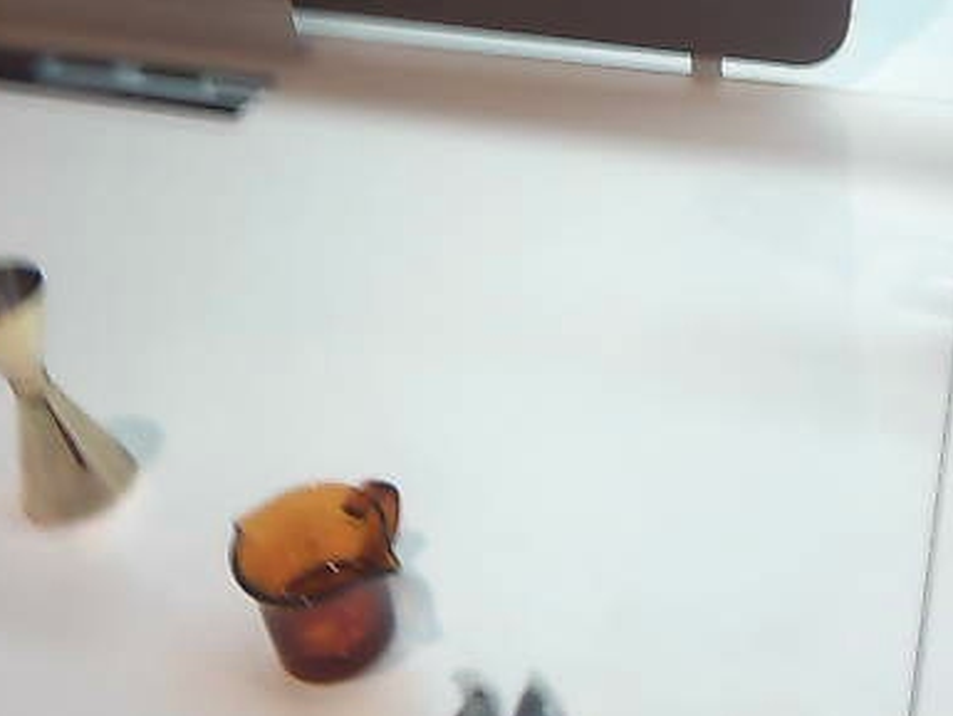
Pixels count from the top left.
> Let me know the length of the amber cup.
8 centimeters
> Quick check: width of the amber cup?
5 centimeters
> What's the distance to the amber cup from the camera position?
46 centimeters
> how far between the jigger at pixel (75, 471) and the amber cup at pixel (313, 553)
14 centimeters
